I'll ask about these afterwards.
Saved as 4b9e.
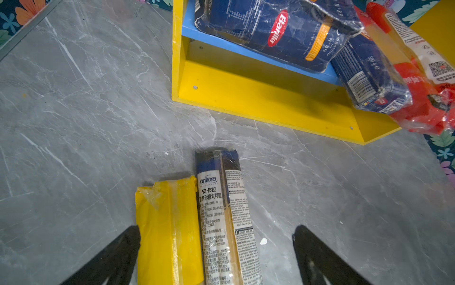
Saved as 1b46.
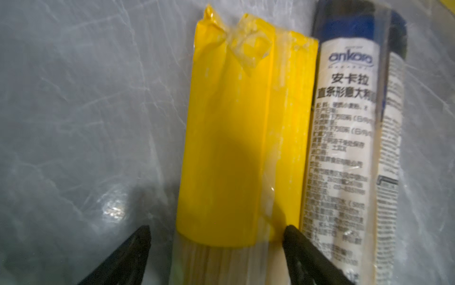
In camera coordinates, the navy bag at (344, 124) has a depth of 11 centimetres.
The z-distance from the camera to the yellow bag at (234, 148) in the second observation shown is 9 centimetres.
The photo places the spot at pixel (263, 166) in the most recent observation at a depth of 9 centimetres.
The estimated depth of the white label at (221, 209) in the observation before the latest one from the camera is 23 centimetres.
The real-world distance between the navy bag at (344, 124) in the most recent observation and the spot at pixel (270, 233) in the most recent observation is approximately 8 centimetres.
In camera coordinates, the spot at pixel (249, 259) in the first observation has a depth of 21 centimetres.
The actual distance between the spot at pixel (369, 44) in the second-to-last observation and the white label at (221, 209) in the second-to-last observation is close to 31 centimetres.
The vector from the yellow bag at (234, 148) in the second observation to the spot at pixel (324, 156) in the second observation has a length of 7 centimetres.
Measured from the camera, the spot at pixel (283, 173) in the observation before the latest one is 33 centimetres away.
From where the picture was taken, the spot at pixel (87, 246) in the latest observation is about 9 centimetres away.
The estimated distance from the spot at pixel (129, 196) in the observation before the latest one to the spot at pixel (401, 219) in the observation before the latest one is 57 centimetres.
